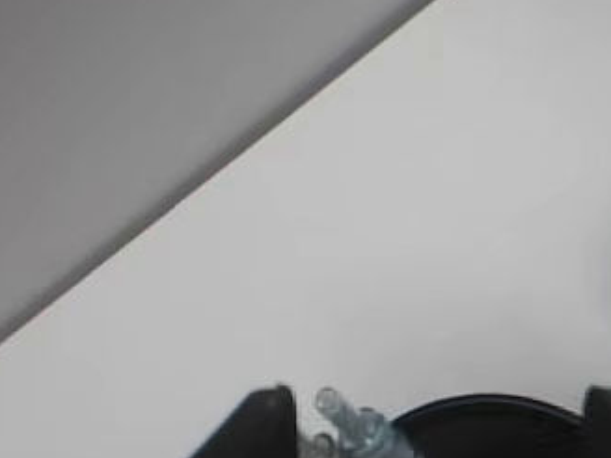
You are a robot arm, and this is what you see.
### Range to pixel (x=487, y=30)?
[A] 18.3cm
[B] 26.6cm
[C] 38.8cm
[C]

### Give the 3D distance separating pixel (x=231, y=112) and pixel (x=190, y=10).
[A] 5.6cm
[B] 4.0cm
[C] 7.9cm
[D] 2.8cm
[A]

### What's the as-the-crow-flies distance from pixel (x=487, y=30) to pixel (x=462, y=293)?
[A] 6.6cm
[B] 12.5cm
[B]

